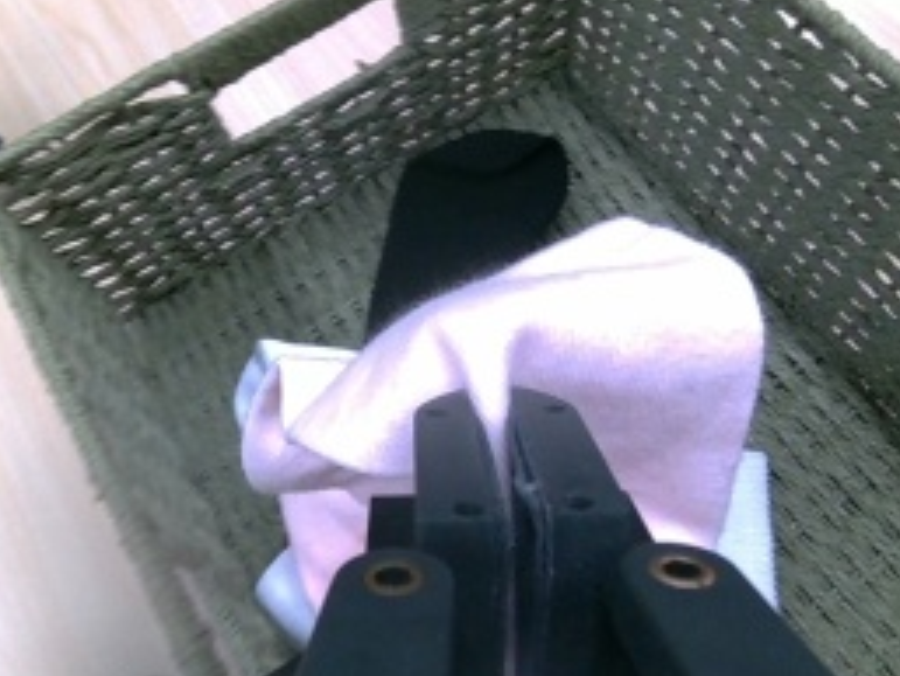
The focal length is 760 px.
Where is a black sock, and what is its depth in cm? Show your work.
Location: (481, 190)
Edge pixels: (382, 253), (564, 156)
Size in the image = √((564 - 382)² + (253 - 156)²) = 206 px
True size ≈ 9.1 cm
Depth = focal length × true size / size in the image = 760 × 9.1 / 206 = 33.6 cm
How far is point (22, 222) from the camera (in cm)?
27.4
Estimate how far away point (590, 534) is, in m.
0.078
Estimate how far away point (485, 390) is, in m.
0.119
